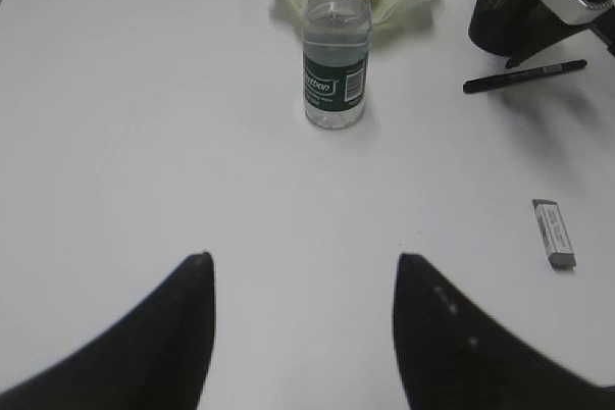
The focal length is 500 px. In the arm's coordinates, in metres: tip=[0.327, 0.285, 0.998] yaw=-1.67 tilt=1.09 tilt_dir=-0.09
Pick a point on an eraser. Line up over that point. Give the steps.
Eraser: pixel (558, 245)
Going straight down, the gripper lands: below the picture
Error right in the picture ≈ 0.197 m
Error up in the picture ≈ 0.153 m
Picture right, in the arm's axes = (cos(yaw), sin(yaw)) = (cos(-1.67), sin(-1.67)) = (-0.099, -0.995)
Picture up, in the arm's axes = (-sin(yaw), cos(yaw)) = (0.995, -0.099)
Move = error right · picture right + error up · picture up = 0.197 · (-0.099, -0.995) + 0.153 · (0.995, -0.099) = (0.133, -0.211) m
Target = tip + move = (0.327, 0.285) + (0.133, -0.211) = (0.460, 0.074) m
Length of the move = √(0.133² + (-0.211)²) = 0.249 m
Lined up before moving (within 0.02 m)? 0.249 ≥ 0.02, so no
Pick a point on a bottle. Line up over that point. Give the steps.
Bottle: pixel (338, 10)
Going straight down, the gripper lands: below the picture
Error right in the picture ≈ 0.030 m
Error up in the picture ≈ 0.297 m
Picture right, in the arm's axes = (cos(yaw), sin(yaw)) = (cos(-1.67), sin(-1.67)) = (-0.099, -0.995)
Picture up, in the arm's axes = (-sin(yaw), cos(yaw)) = (0.995, -0.099)
Move = error right · picture right + error up · picture up = 0.030 · (-0.099, -0.995) + 0.297 · (0.995, -0.099) = (0.293, -0.059) m
Target = tip + move = (0.327, 0.285) + (0.293, -0.059) = (0.620, 0.226) m
Length of the move = √(0.293² + (-0.059)²) = 0.299 m
Lined up before moving (within 0.02 m)? 0.299 ≥ 0.02, so no
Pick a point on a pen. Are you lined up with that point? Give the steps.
Pen: pixel (485, 84)
Going straight down, the gripper lands: below the picture
Error right in the picture ≈ 0.189 m
Error up in the picture ≈ 0.341 m
Picture right, in the arm's axes = (cos(yaw), sin(yaw)) = (cos(-1.67), sin(-1.67)) = (-0.099, -0.995)
Picture up, in the arm's axes = (-sin(yaw), cos(yaw)) = (0.995, -0.099)
Move = error right · picture right + error up · picture up = 0.189 · (-0.099, -0.995) + 0.341 · (0.995, -0.099) = (0.321, -0.222) m
Target = tip + move = (0.327, 0.285) + (0.321, -0.222) = (0.648, 0.063) m
Length of the move = √(0.321² + (-0.222)²) = 0.390 m
Lined up (within 0.02 m)? 0.390 ≥ 0.02, so no
